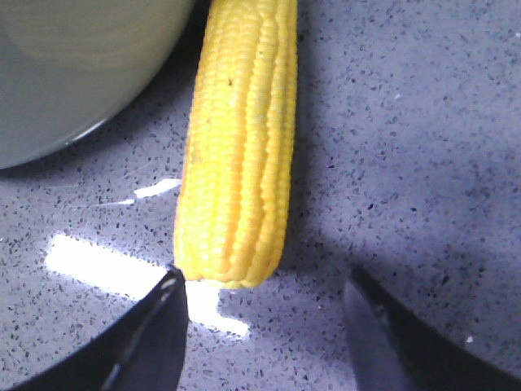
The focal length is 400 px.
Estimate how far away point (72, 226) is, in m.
0.213
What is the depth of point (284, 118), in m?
0.171
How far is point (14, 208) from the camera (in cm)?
21.9
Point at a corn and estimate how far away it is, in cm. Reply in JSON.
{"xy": [234, 197], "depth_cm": 15.8}
